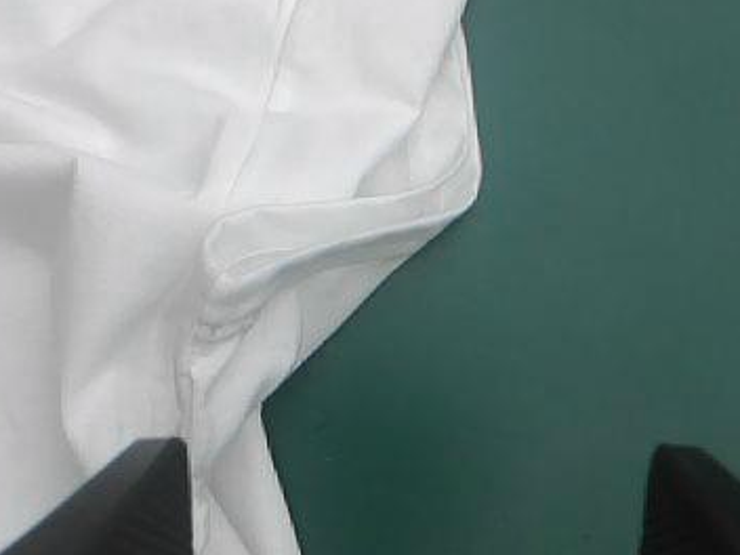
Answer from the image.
Input: Camera distance of pixel (461, 253)?
A: 325 millimetres B: 151 millimetres
Output: A: 325 millimetres
Input: Is pixel (34, 171) nearer the camera than pixel (669, 492), or is it the reverse?
A: pixel (34, 171) B: pixel (669, 492)
Output: B: pixel (669, 492)
Input: Depth check: is pixel (253, 173) in front of pixel (671, 455) from the camera's point of view?
A: No B: Yes
Output: A: No
Input: does the camera sit more than 600 millimetres from pixel (13, 141)
A: No B: Yes
Output: A: No
Input: Find the distance between pixel (591, 442) and the camera.
A: 148 millimetres B: 319 millimetres
Output: B: 319 millimetres
Input: I need the actual distance from pixel (13, 141) to pixel (669, 492), not the on-screen one.
A: 255 millimetres B: 171 millimetres
Output: A: 255 millimetres
